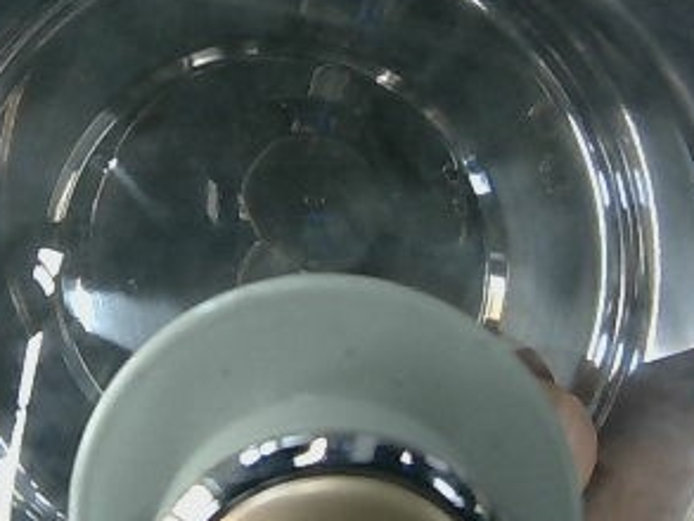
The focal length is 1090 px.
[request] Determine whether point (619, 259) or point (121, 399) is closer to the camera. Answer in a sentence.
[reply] The nearer one is point (121, 399).
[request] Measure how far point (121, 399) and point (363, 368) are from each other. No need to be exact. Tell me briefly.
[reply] Straight line: 4 centimetres.
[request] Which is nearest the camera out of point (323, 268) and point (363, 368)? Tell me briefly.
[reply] point (363, 368)
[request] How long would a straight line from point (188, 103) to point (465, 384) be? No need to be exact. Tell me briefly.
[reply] Best guess: 15 centimetres.
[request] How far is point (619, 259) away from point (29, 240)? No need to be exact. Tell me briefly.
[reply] Somewhere around 15 centimetres.
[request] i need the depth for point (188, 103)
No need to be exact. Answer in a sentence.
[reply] It's roughly 29 centimetres from the lens.
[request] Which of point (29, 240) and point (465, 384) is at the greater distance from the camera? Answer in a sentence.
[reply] Point (29, 240) sits farther back.
